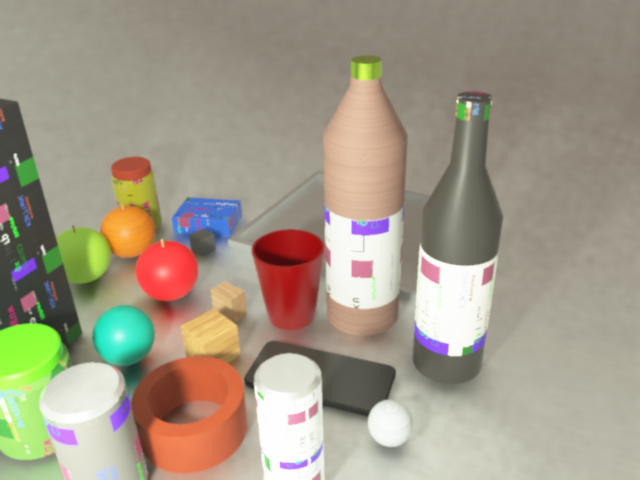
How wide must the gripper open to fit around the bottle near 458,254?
2.8in

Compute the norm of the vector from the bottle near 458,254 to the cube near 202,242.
16.6in

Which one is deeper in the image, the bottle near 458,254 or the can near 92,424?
The bottle

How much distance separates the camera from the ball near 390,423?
22.8in

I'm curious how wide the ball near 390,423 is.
1.6in

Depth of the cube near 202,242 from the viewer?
35.1in

